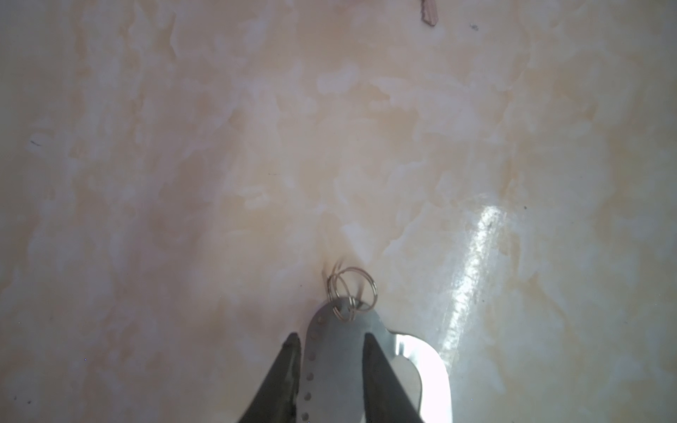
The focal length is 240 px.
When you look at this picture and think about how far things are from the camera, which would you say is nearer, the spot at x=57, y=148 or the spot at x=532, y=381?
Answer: It looks like the spot at x=532, y=381 is nearer.
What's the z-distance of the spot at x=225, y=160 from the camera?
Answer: Maybe 14.0 cm.
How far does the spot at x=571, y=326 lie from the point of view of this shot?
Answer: Roughly 12.5 cm from the viewpoint.
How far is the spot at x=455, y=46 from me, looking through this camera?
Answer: 13.4 cm.
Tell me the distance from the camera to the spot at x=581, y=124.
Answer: 12.8 cm.
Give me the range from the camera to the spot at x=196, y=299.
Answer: Approximately 13.8 cm.
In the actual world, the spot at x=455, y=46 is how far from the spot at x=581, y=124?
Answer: roughly 7.8 cm
